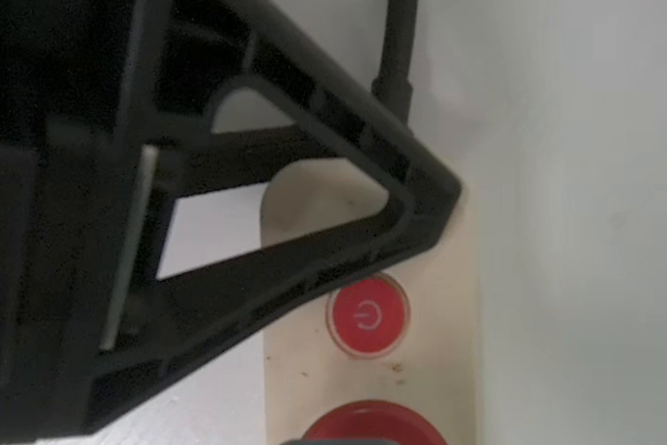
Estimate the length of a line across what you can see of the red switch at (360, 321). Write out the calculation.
True size ~ 1.8 cm
Endpoints: (332, 333), (407, 303)
Apparent size = sqrt((407 - 332)**2 + (333 - 303)**2) = 81 px
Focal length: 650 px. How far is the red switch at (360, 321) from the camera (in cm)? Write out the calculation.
Distance from the camera = focal length * true size / apparent size = 650 * 1.8 / 81 = 14.4 cm
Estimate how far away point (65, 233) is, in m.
0.088
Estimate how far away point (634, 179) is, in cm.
15.9
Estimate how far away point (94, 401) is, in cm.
10.5
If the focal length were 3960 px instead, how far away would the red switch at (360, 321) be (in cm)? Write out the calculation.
Distance from the camera = focal length * true size / apparent size = 3960 * 1.8 / 81 = 88.0 cm
